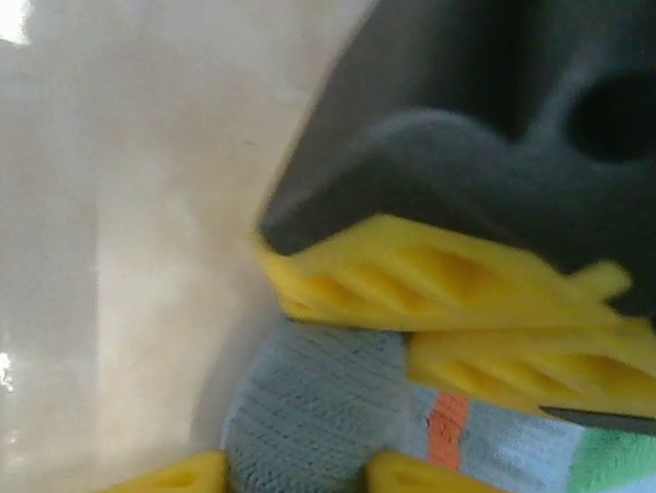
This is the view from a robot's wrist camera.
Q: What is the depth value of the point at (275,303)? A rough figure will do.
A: 4 in
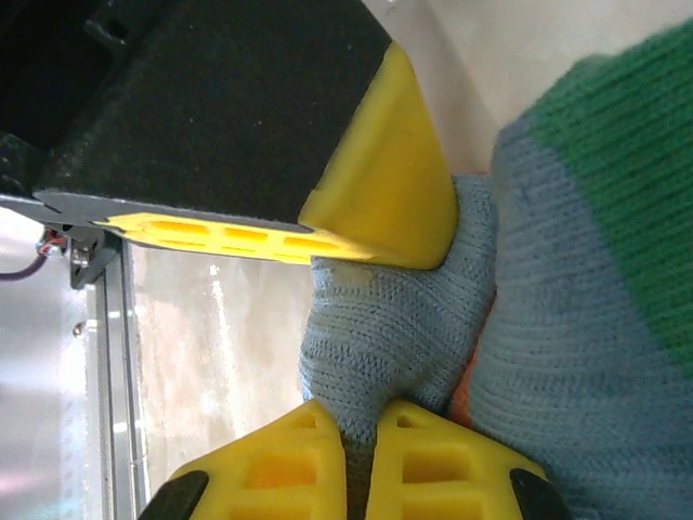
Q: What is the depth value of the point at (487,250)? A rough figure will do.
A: 3 in
